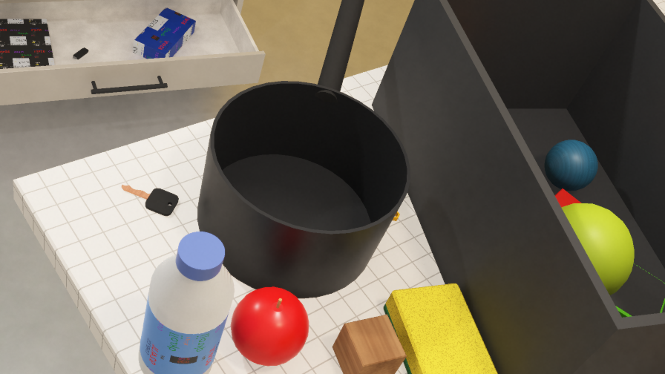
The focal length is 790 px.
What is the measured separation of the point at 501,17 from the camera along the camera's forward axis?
79.5 centimetres

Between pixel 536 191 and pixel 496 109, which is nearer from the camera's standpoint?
pixel 536 191

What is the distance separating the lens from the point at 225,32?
80.03 inches

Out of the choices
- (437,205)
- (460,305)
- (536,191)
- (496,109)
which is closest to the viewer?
(536,191)

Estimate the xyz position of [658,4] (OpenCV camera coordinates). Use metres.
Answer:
(0.489, -0.275, 1.184)

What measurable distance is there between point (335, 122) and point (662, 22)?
13.93 inches

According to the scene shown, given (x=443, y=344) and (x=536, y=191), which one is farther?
(x=443, y=344)

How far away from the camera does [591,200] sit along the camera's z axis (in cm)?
84.6

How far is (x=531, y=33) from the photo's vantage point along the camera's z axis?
825 millimetres

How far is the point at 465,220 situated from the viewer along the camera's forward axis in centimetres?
68.3

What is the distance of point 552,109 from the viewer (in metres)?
0.935

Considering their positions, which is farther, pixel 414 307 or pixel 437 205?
pixel 437 205

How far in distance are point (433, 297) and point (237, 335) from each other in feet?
0.582

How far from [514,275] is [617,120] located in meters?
0.331

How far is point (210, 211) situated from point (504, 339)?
10.23 inches

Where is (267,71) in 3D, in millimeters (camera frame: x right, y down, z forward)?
(-179, -319, 2178)

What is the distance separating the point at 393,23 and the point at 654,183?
5.756ft

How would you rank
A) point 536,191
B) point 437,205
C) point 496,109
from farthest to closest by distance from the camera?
point 437,205 → point 496,109 → point 536,191

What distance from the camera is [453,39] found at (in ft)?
2.273

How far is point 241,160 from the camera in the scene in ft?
2.457

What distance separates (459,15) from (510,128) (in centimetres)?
20.1

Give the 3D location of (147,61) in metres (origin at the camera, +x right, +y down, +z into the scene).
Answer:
(-0.410, -0.277, 1.748)

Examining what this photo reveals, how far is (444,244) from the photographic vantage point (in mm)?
718
